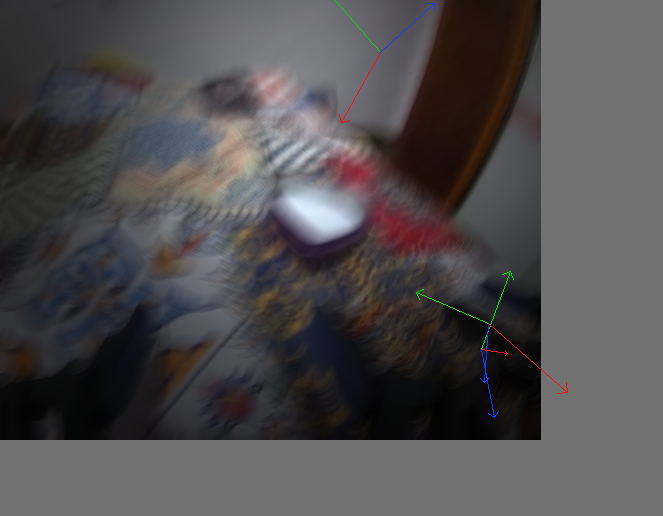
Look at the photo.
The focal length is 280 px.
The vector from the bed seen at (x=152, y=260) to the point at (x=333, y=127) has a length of 1919 millimetres.
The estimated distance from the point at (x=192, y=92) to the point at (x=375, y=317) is 723 millimetres.
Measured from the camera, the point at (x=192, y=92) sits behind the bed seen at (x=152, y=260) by 519 millimetres.
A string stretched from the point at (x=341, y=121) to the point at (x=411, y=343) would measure 1915 millimetres.
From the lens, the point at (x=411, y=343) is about 180 millimetres away.
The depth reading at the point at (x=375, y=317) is 199 millimetres.
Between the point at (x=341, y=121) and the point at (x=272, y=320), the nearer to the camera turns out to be the point at (x=272, y=320).
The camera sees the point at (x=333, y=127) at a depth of 1891 millimetres.
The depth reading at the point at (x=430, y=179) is 1801 millimetres.
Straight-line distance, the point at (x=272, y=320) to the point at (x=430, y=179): 2037 millimetres.
